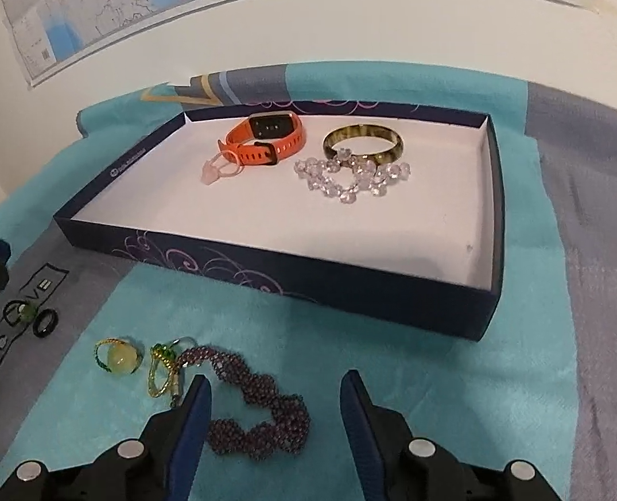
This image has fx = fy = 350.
Input: Tell me how far into the scene the gold-green charm at (163, 369) sits, measured from the camera. Use a full sentence.
Output: The photo places the gold-green charm at (163, 369) at a depth of 0.148 metres.
Input: Tell me how far into the scene the dark blue box lid at (272, 283) sits, measured from the camera. Use a full sentence.
Output: The photo places the dark blue box lid at (272, 283) at a depth of 0.165 metres.
Input: Tell me how far into the scene pixel (467, 363) sits, measured from the camera. Use a full sentence.
Output: The photo places pixel (467, 363) at a depth of 0.129 metres.
